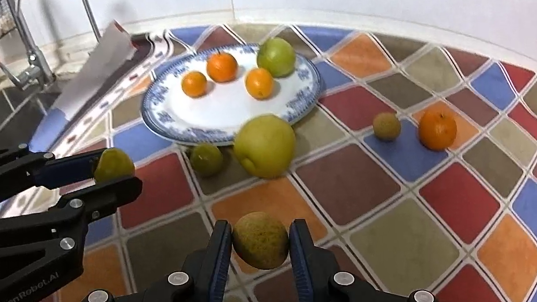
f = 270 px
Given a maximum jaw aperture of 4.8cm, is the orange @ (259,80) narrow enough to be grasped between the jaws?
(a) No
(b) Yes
(b)
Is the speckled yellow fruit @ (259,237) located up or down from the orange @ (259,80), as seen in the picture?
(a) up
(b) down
(b)
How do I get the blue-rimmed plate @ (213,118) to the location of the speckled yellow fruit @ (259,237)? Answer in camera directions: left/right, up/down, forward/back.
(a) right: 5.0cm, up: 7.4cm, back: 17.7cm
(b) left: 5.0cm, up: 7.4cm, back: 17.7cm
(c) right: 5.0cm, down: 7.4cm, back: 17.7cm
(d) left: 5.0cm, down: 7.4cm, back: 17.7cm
(c)
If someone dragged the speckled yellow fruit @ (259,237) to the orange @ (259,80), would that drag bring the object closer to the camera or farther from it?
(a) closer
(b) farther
(b)
